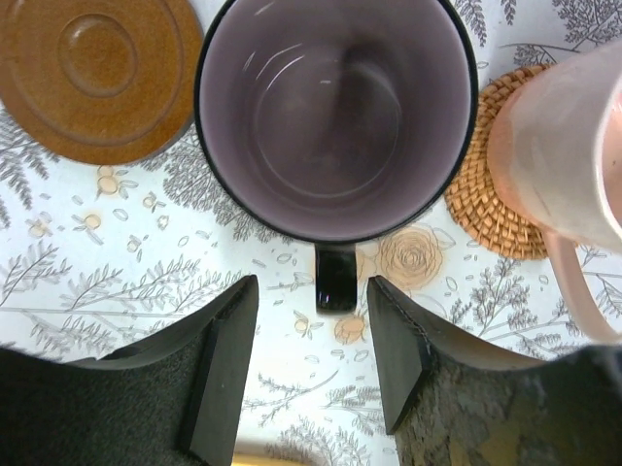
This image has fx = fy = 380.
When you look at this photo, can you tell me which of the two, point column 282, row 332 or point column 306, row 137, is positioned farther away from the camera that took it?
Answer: point column 282, row 332
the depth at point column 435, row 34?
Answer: 11.9 cm
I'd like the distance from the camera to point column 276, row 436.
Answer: 24.8 cm
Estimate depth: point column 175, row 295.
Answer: 22.8 cm
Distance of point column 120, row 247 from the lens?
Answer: 22.2 cm
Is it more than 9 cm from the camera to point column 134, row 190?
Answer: yes
